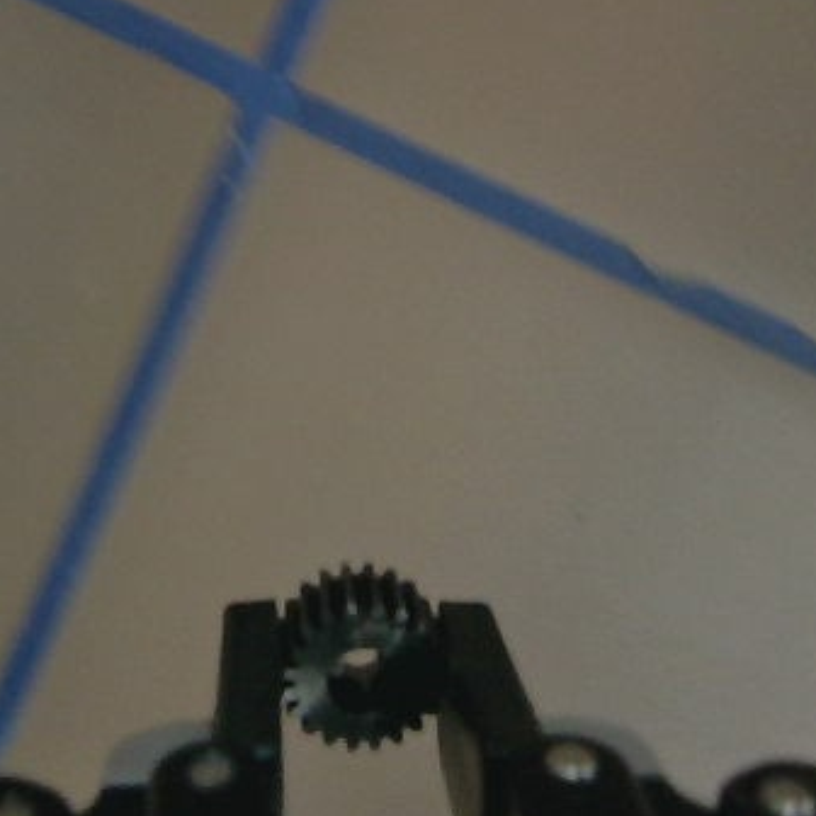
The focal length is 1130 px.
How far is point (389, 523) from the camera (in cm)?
31.7
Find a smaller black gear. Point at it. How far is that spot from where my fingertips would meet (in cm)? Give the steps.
Where the fingertips would meet: at (357, 671), depth ≈ 16.0 cm
Smaller black gear: at (363, 664), depth ≈ 15.4 cm
Ahead = object depth - fingertip depth = 15.4 - 16.0 = -0.6 cm
Right of the fingertips ≈ 0.0 cm
Down from the fingertips ≈ -0.3 cm
Total distance = √(ahead² + right² + down²) = √((-0.6)² + 0.0² + (-0.3)²) = 0.7 cm
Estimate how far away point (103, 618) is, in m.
0.321
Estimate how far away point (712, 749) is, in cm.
33.4
